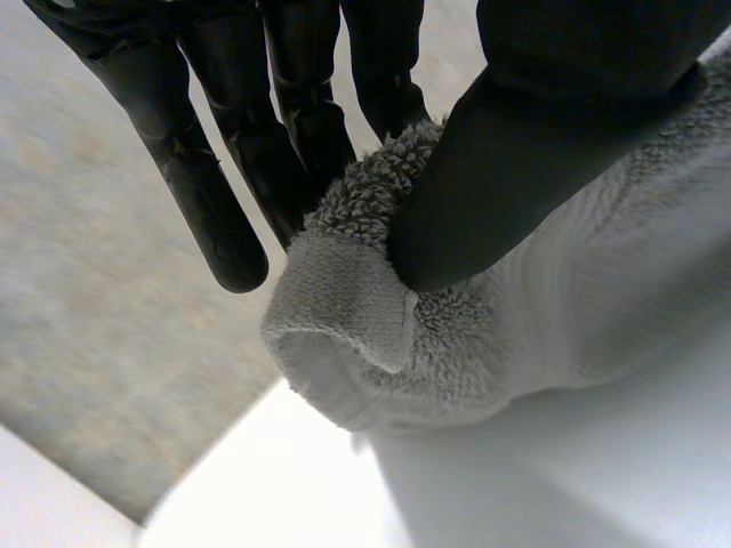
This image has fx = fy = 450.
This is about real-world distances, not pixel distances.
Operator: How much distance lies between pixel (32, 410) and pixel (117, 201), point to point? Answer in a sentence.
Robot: The distance separating pixel (32, 410) and pixel (117, 201) is roughly 294 millimeters.
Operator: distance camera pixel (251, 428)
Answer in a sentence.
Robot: Along the camera's viewing axis, pixel (251, 428) is 599 millimeters out.
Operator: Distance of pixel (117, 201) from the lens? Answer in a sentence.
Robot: The range from the camera to pixel (117, 201) is 596 millimeters.
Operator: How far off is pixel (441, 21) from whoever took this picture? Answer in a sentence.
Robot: Pixel (441, 21) appears at a camera distance of 735 millimeters.
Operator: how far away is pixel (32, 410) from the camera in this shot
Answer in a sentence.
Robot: The image puts pixel (32, 410) at a depth of 578 millimeters.
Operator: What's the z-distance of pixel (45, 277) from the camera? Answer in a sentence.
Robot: From the lens, pixel (45, 277) is about 575 millimeters away.
